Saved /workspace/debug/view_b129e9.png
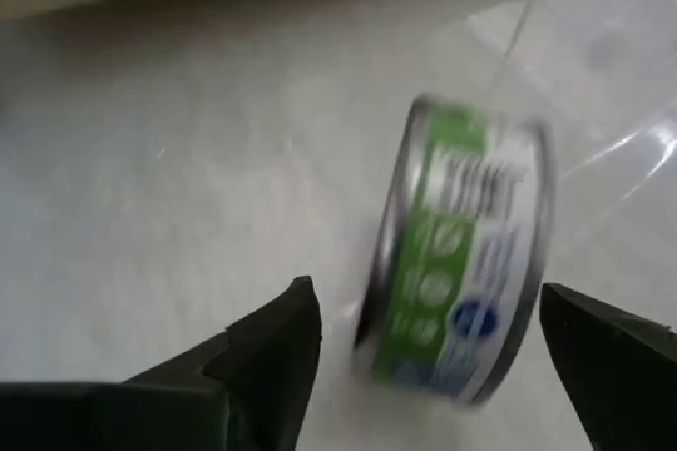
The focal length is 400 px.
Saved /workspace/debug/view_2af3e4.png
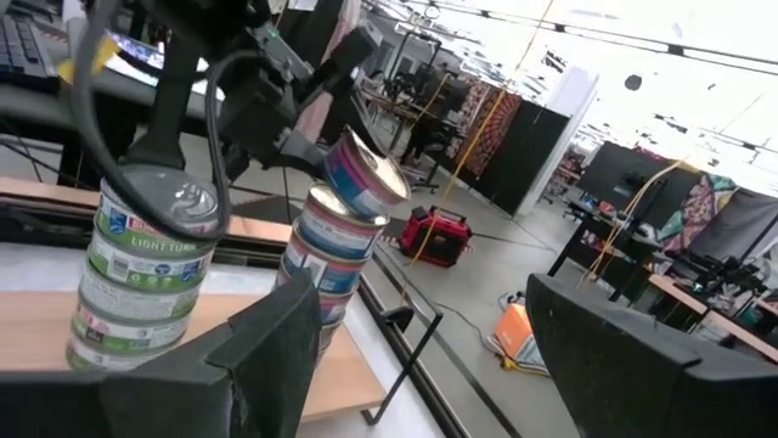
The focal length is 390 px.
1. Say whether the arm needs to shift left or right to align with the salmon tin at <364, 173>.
From what I can see, left.
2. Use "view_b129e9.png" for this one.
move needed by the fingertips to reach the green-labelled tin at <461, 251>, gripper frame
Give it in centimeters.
Approximately 0.4 centimeters right, 1.9 centimeters up and 1.3 centimeters back.
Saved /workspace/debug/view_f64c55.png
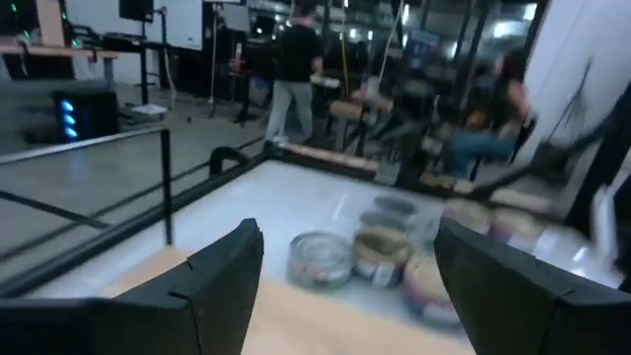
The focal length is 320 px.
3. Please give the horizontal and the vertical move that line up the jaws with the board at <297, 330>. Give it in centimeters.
Shift it 2.9 centimeters left and 16.1 centimeters down.
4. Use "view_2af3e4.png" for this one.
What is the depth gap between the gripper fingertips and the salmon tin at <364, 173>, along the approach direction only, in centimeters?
Roughly 24.8 centimeters ahead of the tips.
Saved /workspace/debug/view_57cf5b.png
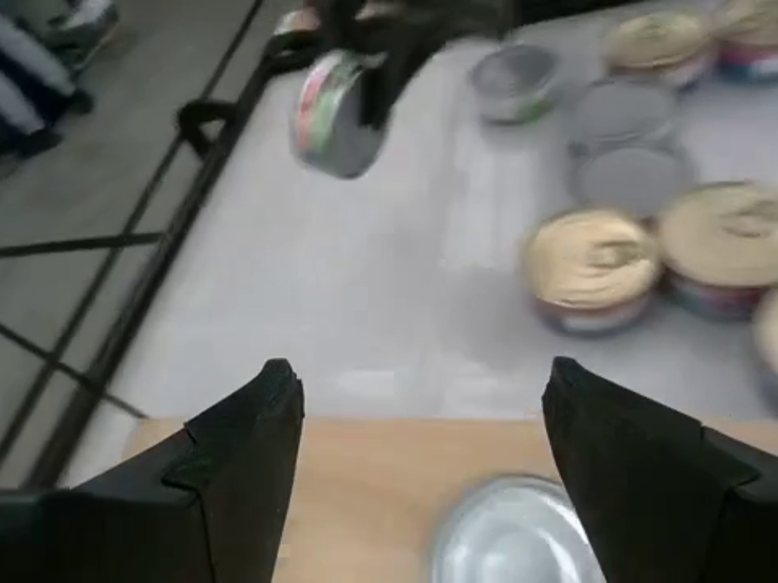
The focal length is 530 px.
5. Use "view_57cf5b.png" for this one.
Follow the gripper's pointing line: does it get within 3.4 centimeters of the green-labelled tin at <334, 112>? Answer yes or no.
No
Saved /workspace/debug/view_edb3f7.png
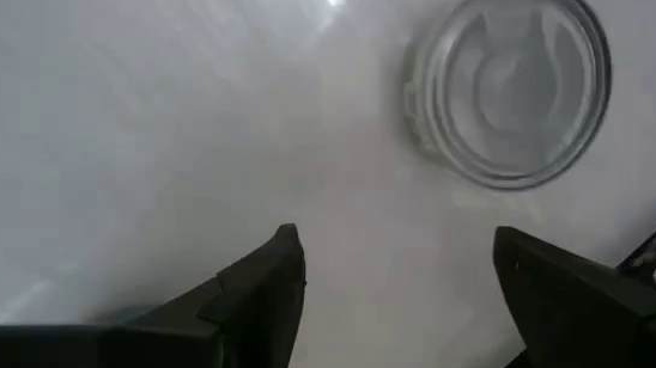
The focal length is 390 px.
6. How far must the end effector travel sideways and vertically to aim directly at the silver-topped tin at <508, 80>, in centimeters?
4.9 centimeters right and 3.7 centimeters up, then it's aligned.
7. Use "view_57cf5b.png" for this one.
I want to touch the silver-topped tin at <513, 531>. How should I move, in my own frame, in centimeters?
To get to the silver-topped tin at <513, 531>: 5.5 centimeters right, 13.1 centimeters down and 9.5 centimeters forward.
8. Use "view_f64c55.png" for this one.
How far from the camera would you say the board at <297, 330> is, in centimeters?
It's about 27.6 centimeters away.
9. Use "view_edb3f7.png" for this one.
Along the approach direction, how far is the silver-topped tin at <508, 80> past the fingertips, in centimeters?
7.5 centimeters or so.
